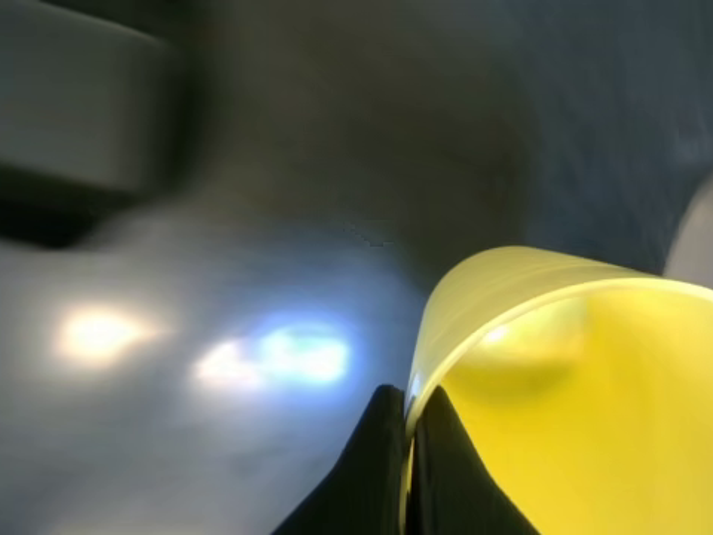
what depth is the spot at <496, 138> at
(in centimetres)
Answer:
21.8 centimetres.
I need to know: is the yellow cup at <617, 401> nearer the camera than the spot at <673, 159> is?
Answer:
Yes.
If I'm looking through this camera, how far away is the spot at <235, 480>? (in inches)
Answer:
8.7 inches.
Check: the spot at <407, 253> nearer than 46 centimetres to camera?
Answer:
Yes.
